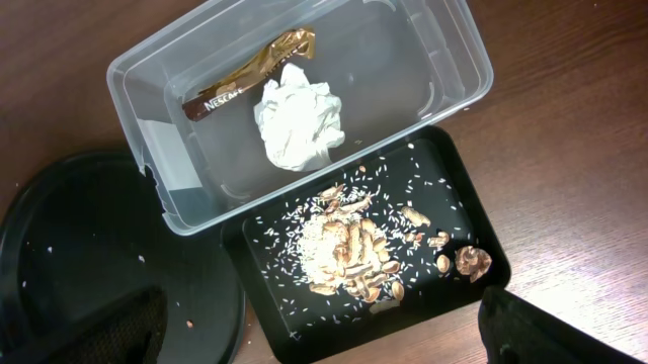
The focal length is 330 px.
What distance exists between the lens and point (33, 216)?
453 mm

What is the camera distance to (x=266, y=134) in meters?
0.350

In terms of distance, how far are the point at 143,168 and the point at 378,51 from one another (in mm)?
280

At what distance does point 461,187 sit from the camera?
1.177ft

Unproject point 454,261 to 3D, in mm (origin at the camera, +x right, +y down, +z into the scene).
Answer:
(150, 90, 369)

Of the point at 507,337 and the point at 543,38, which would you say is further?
the point at 543,38

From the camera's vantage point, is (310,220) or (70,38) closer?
(310,220)

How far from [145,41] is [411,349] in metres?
0.434

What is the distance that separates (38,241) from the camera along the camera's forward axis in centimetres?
45.4

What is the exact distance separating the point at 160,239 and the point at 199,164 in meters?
0.117

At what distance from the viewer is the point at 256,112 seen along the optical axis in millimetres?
365

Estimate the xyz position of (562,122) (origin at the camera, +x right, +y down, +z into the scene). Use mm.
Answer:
(258, -63, 348)

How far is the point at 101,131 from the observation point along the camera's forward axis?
0.438 meters

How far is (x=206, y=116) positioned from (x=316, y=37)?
16.3 centimetres

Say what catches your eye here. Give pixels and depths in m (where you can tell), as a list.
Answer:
- gold-brown wrapper (248, 74): 0.377 m
- white tissue (298, 118): 0.340 m
- clear tub (142, 91)
- black tray (477, 217): 0.355 m
- food scraps (342, 251): 0.384 m

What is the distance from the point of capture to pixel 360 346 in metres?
0.391

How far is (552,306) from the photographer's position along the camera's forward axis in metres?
0.356

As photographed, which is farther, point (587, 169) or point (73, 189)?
point (73, 189)
